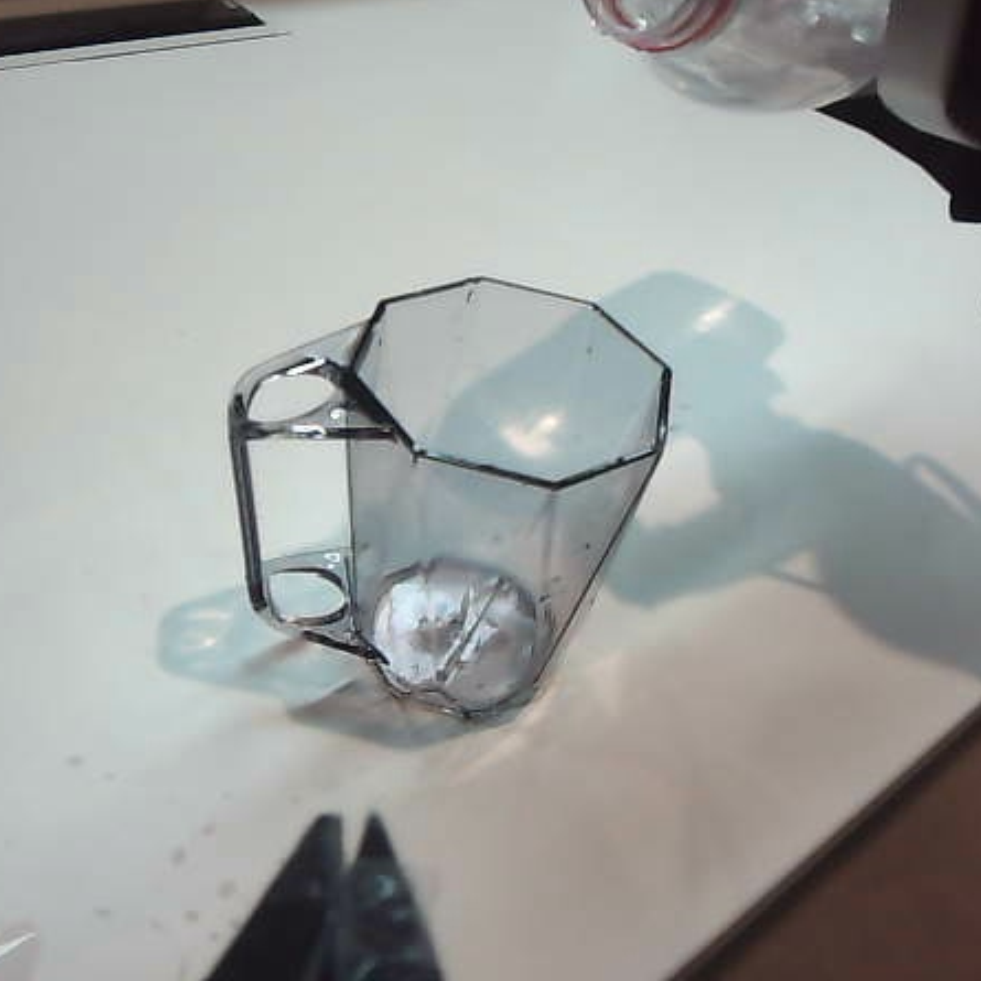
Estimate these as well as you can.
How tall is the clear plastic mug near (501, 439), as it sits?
102 mm
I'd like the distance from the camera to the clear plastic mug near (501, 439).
291 mm
